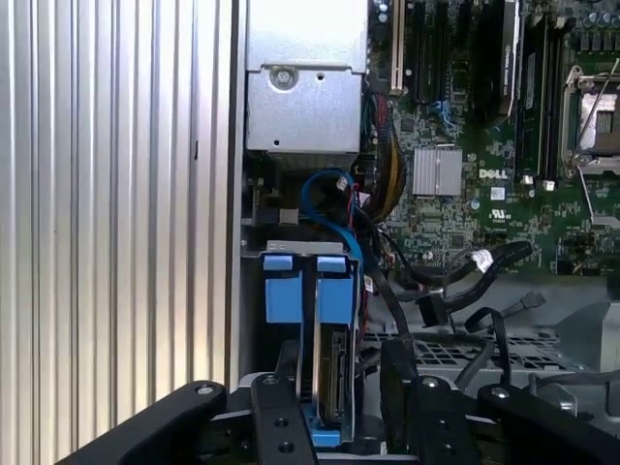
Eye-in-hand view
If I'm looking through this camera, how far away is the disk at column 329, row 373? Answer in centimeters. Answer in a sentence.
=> The disk at column 329, row 373 appears at a camera distance of 23.1 cm.
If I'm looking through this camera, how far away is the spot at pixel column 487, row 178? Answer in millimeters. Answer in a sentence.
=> The z-distance from the camera to the spot at pixel column 487, row 178 is 352 mm.
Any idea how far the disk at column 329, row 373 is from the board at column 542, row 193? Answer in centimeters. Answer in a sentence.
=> distance from the disk at column 329, row 373 to the board at column 542, row 193 is roughly 26.6 cm
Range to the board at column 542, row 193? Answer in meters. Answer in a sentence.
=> The distance between the lens and the board at column 542, row 193 is 0.352 m.
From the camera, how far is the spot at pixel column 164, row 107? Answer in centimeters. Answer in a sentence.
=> The range from the camera to the spot at pixel column 164, row 107 is 37.9 cm.
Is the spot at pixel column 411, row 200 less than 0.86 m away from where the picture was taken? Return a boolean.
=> True
